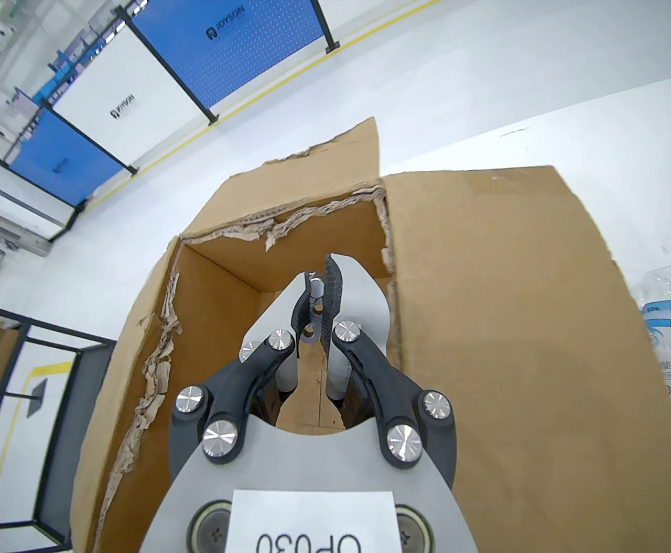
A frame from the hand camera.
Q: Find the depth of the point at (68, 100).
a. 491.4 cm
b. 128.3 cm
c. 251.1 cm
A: c.
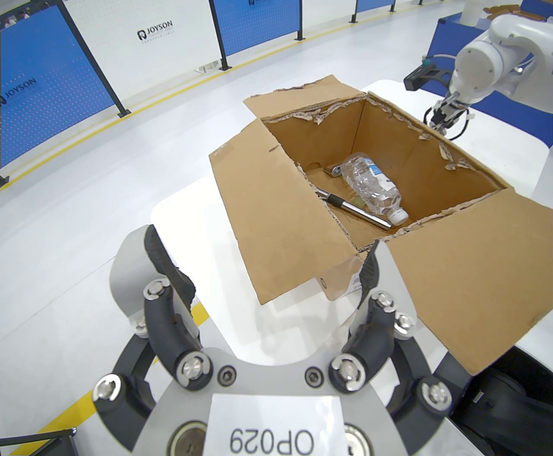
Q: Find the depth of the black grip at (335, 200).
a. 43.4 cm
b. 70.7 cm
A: a.
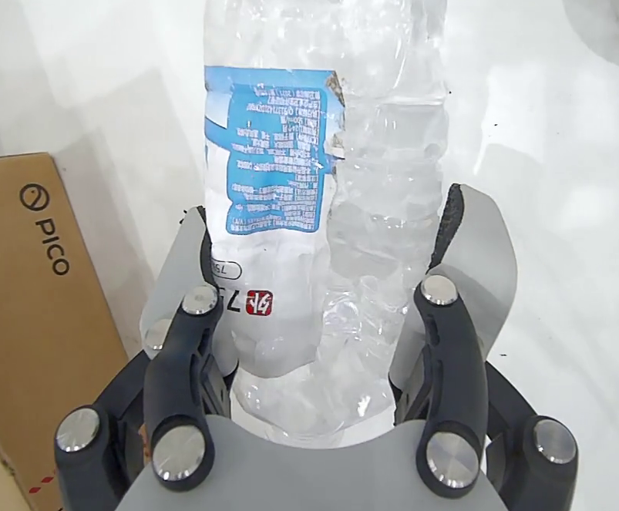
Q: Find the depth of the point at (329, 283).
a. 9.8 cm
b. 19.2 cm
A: a.
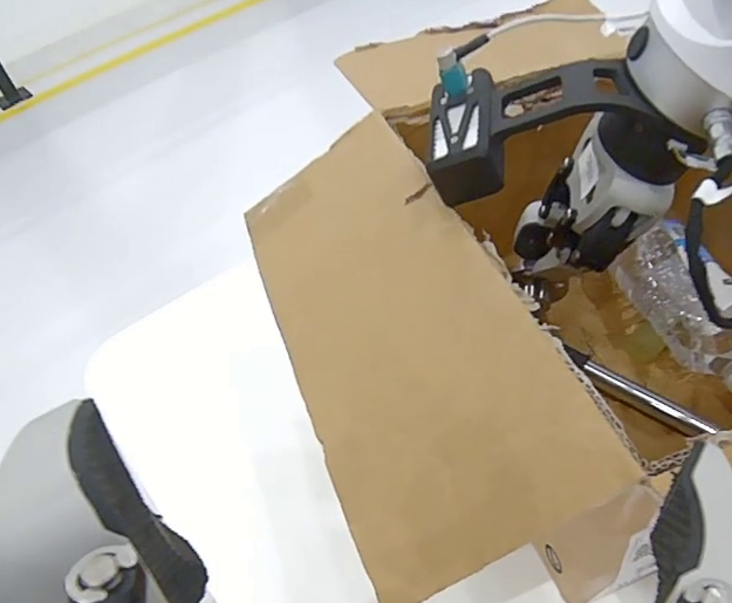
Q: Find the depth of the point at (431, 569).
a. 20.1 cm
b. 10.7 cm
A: a.
